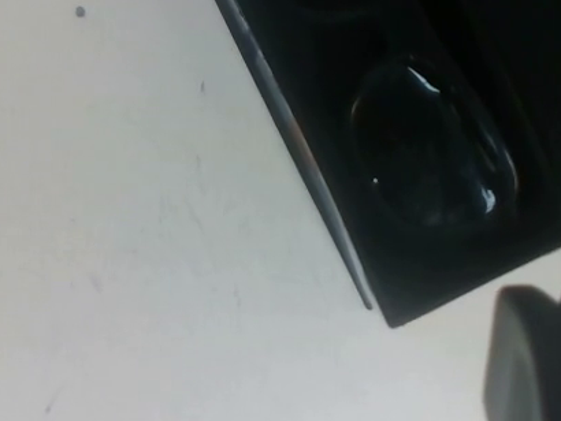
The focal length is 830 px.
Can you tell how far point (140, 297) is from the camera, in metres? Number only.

0.288

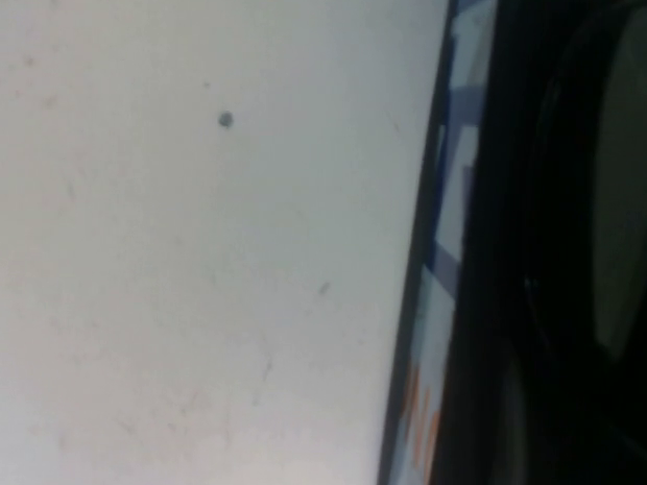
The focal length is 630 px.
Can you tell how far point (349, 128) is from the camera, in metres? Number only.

0.133

